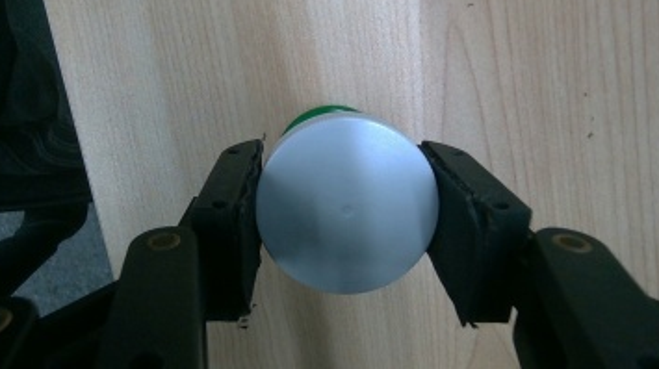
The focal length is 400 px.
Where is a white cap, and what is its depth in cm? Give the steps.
Position in the image: (348, 188)
Edge pixels: (257, 203), (437, 203)
Apparent size = 437 - 257 = 180 px
Physical size ≈ 3.7 cm
Depth = focal length · physical size / apparent size = 400 · 3.7 / 180 = 8.2 cm
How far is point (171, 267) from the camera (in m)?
0.06
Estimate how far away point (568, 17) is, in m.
0.13
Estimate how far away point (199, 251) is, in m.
0.07
